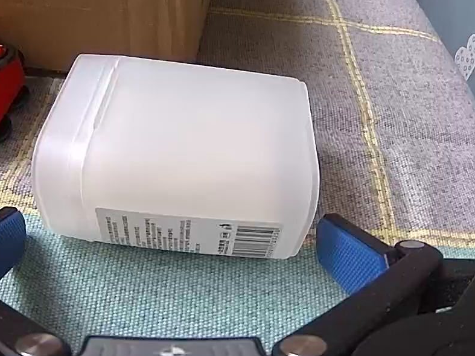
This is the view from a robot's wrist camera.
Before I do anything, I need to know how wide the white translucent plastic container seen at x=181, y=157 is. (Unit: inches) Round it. I'd say 3 inches.
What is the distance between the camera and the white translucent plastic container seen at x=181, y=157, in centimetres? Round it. Its depth is about 13 centimetres.
